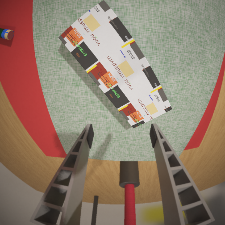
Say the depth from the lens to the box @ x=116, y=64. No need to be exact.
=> The camera is 17 cm from the box @ x=116, y=64.
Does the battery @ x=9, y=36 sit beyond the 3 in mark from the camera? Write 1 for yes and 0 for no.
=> 1
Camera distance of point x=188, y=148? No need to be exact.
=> I'd say 31 cm.
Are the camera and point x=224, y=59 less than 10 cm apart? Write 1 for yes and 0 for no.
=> 0
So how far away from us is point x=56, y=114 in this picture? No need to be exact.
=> Approximately 26 cm.
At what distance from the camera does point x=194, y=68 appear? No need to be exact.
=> The depth is 18 cm.
